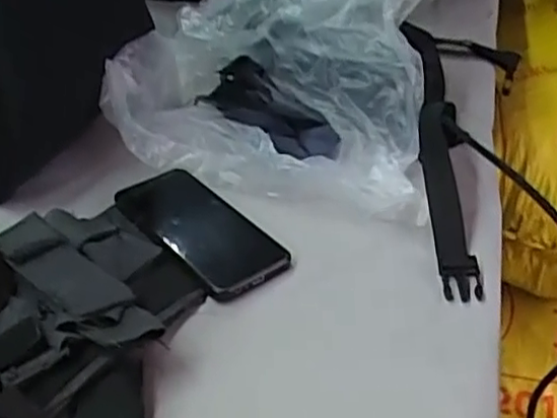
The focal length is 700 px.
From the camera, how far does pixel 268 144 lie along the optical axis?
25.20 inches

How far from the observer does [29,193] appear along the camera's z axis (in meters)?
0.635

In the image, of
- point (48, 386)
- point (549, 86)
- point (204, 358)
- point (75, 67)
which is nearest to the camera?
point (48, 386)

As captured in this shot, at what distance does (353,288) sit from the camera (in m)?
0.557

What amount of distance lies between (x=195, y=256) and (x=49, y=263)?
113 millimetres

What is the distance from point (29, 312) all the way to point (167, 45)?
334 millimetres

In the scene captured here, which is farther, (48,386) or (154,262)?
(154,262)

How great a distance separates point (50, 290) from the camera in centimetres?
49.7

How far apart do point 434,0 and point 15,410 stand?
0.721 m

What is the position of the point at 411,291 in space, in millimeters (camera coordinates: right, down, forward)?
(105, 66, 558)

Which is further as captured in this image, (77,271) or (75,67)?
(75,67)

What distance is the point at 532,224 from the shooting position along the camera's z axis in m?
0.881

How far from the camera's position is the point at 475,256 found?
0.561 m

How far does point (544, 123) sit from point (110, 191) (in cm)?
56.7

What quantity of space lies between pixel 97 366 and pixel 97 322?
2.9cm

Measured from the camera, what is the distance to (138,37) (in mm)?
665

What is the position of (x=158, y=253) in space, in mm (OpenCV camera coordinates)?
(-96, 36, 557)

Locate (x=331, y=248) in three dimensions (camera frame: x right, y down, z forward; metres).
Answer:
(0.044, 0.033, 0.585)

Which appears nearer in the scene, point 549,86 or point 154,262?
point 154,262

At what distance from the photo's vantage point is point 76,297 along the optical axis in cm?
47.8

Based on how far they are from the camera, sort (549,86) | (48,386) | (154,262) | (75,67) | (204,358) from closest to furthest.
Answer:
(48,386)
(204,358)
(154,262)
(75,67)
(549,86)

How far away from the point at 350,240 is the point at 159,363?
19.5 centimetres

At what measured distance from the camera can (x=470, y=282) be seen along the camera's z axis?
1.788ft
